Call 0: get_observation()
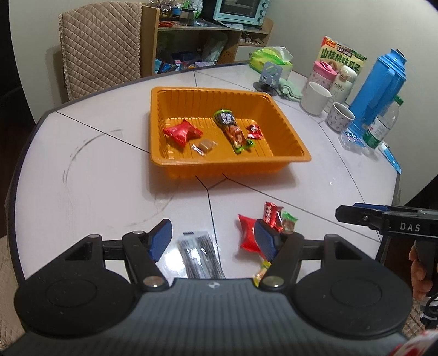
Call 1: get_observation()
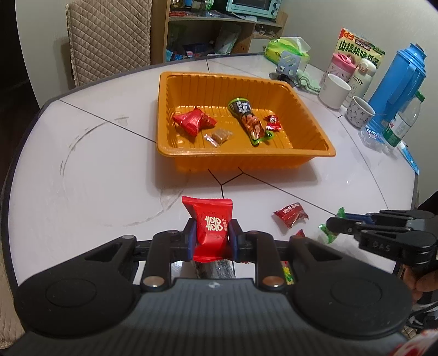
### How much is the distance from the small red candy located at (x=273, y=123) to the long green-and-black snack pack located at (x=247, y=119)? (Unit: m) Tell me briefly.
I'd say 0.061 metres.

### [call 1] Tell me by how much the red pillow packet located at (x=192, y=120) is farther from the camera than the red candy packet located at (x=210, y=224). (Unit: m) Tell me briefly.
My estimate is 0.177 metres.

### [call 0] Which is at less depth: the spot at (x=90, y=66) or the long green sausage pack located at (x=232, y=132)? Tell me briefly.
The long green sausage pack located at (x=232, y=132).

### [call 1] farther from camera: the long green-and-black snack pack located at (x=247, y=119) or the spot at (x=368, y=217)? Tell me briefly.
The long green-and-black snack pack located at (x=247, y=119).

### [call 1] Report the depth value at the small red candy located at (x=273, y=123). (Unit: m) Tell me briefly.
Around 0.388 metres.

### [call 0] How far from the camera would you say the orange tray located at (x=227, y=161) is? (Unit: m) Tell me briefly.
Depth: 0.294 metres.

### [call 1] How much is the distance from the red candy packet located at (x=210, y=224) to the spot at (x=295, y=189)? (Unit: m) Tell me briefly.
About 0.221 metres apart.

